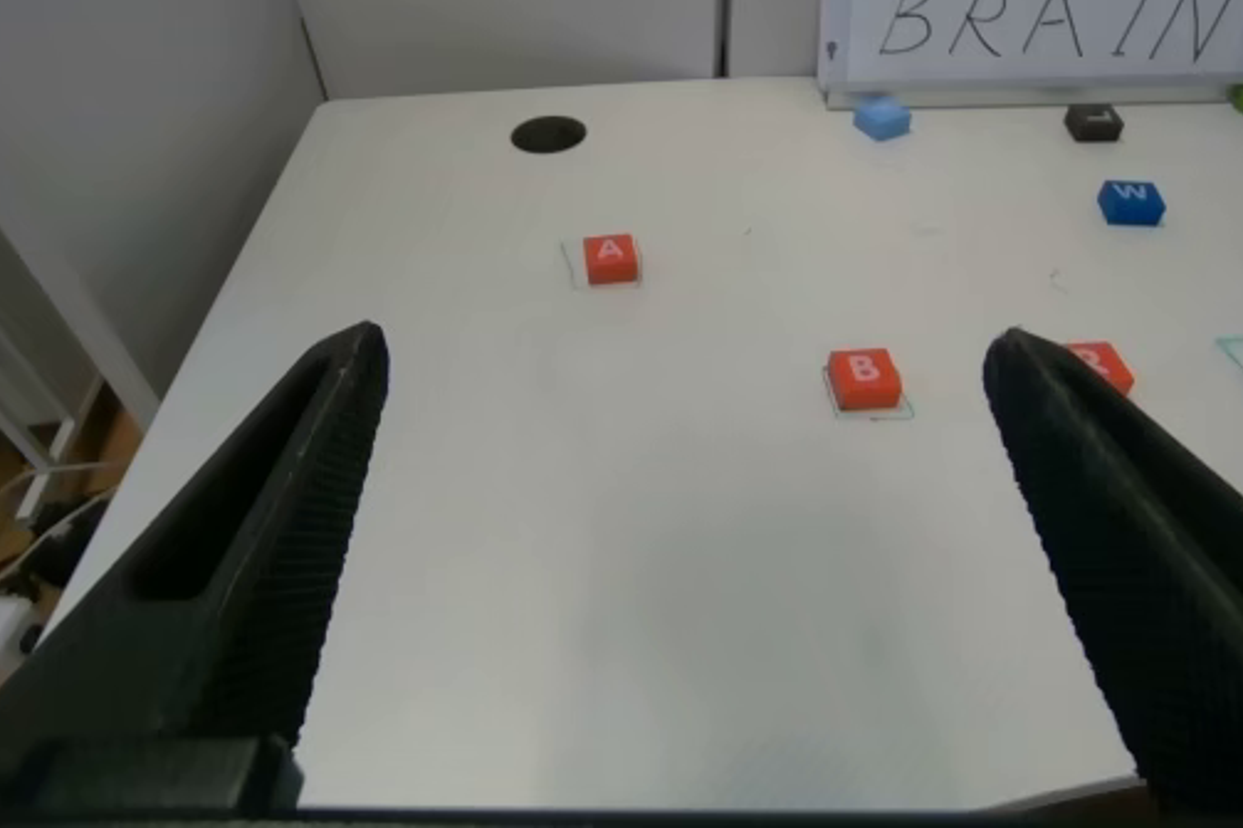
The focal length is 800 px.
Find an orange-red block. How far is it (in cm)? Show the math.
Position in the image: (866, 381)
Endpoints: (831, 379), (900, 379)
Span in the image = 900 - 831 = 69 px
True span: about 3.4 cm
Distance = focal length * true span / span in the image = 800 * 3.4 / 69 = 39.4 cm
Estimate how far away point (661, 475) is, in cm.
38.3
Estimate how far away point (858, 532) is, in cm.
35.6
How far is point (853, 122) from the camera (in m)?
0.612
